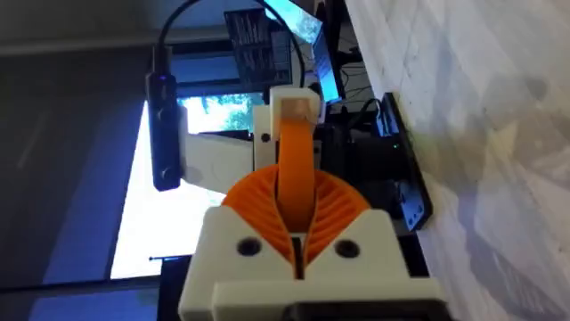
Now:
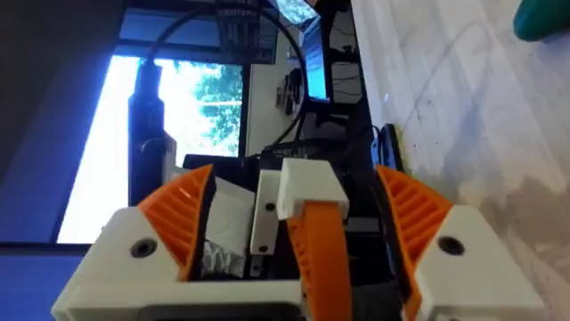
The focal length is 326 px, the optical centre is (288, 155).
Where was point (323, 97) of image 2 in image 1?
[336, 97]
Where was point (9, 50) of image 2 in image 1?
[57, 109]
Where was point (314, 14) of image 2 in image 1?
[318, 23]
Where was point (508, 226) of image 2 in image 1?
[489, 136]
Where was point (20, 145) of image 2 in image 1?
[72, 193]
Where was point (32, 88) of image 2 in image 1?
[78, 140]
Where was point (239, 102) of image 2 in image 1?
hidden
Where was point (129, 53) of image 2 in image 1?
hidden
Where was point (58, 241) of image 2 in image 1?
[111, 277]
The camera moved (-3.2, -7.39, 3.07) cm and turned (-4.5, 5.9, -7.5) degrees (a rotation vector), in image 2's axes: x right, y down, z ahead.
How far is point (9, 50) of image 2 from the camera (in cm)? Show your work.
In image 1: (57, 109)
Lens distortion: small
Without the rotation = (57, 109) rotated by (4.5, -5.9, 7.5) degrees = (8, 42)
Disparity in y = 42 - 50 = -8 px, too small to triangulate
Estimated depth ≈ 273.8 cm
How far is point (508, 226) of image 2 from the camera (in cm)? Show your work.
In image 1: (489, 136)
Lens distortion: small
Without the rotation = (489, 136) rotated by (4.5, -5.9, 7.5) degrees = (448, 135)
Disparity in y = 135 - 226 = -91 px
Pixels from centre = 135 - 155 = -20 px
Depth = (focal length · move down - pixels from centre · move ahead) / disparity = (326 · (-7.39) - (-20) · 3.07) / (-91) = (-2409.14 - (-61.4)) / (-91) = -2347.74 / (-91) = 25.8 cm
